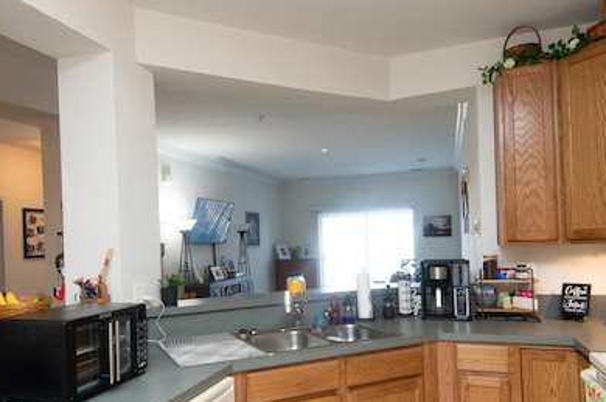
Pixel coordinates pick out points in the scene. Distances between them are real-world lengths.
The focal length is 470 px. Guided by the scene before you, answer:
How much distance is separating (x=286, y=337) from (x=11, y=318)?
4.79 feet

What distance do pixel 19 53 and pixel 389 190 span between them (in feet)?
20.9

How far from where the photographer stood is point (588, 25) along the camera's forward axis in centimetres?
274

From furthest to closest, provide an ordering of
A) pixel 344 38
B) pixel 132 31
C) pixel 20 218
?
pixel 20 218 → pixel 344 38 → pixel 132 31

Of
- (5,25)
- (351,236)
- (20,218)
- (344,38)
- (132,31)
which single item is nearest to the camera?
(5,25)

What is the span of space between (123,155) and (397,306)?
182 centimetres

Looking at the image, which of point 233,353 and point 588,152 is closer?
point 233,353

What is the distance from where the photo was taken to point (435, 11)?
2.52 metres

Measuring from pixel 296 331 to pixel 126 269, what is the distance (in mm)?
973

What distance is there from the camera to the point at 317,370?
2.04 m

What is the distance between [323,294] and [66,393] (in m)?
1.75

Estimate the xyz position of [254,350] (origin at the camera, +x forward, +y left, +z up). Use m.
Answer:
(2.05, 0.22, -0.68)

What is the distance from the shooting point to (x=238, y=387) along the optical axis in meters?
1.86

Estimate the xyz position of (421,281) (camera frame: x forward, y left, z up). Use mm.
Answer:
(2783, -706, -491)

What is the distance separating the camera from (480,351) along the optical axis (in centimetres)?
232

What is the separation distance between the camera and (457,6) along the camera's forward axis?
8.14 feet

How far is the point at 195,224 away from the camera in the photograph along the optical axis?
212 inches

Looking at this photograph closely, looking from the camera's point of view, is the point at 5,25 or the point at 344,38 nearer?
the point at 5,25

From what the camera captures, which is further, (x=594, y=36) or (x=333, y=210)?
(x=333, y=210)

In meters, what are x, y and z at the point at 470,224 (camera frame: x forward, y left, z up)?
(3.50, -1.23, -0.19)

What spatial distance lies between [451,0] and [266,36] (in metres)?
0.97

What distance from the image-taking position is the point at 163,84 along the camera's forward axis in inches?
103

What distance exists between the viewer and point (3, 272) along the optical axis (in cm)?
497
